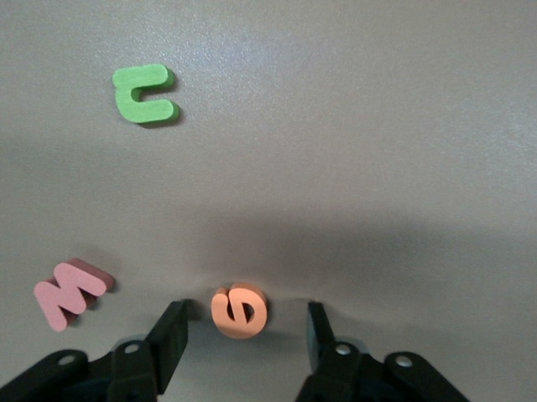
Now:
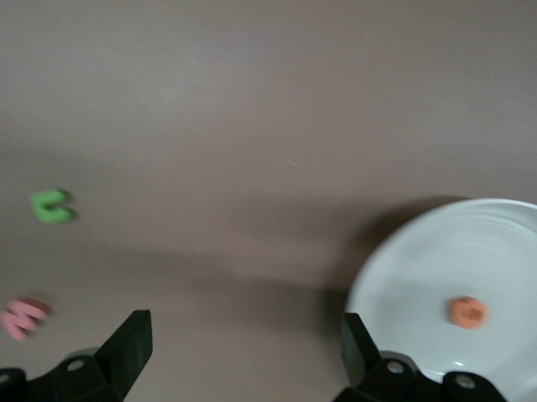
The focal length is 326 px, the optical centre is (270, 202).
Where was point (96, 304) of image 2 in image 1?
[195, 280]
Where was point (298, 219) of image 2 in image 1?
out of view
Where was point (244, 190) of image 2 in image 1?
[487, 93]
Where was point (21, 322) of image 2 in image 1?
[68, 301]
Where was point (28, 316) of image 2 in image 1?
[80, 291]
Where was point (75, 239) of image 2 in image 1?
[174, 162]
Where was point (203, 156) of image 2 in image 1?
[424, 25]
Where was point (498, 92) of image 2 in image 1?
out of view
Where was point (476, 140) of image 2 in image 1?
out of view
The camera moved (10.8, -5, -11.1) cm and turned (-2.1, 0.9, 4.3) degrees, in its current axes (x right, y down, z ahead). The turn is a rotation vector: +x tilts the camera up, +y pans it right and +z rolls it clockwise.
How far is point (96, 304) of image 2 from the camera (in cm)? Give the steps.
Same point in image 1: (195, 280)
Lens distortion: small
Without the rotation = (195, 280) rotated by (2.1, -0.9, -4.3) degrees = (196, 273)
Disparity in x = 196 − 96 = 100 px
Pixels from centre = 196 − 270 = -74 px
Depth = (focal length × move right − pixels from centre × move ahead) / disparity = (326 × 10.8 − (-74) × (-11.1)) / 100 = (3520.8 − 821.4) / 100 = 2699.4 / 100 = 27.0 cm
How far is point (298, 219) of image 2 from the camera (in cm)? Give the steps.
Same point in image 1: out of view, so can't triangulate
Depth by eye ≈ 25.3 cm
